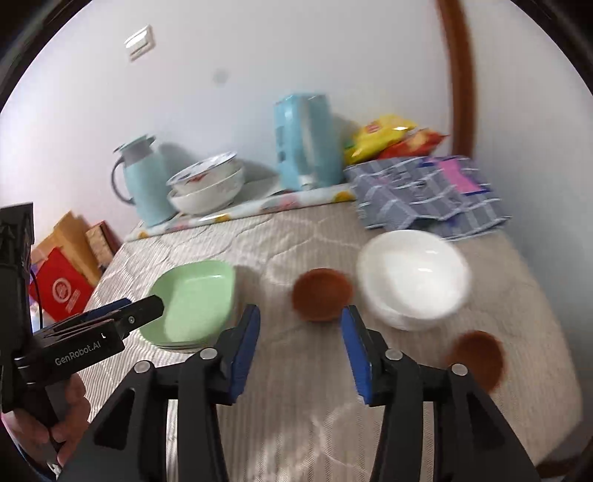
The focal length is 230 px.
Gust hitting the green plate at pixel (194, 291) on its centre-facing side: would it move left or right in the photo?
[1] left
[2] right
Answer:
[1]
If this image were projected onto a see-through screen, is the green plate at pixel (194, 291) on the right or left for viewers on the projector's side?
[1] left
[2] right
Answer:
[1]
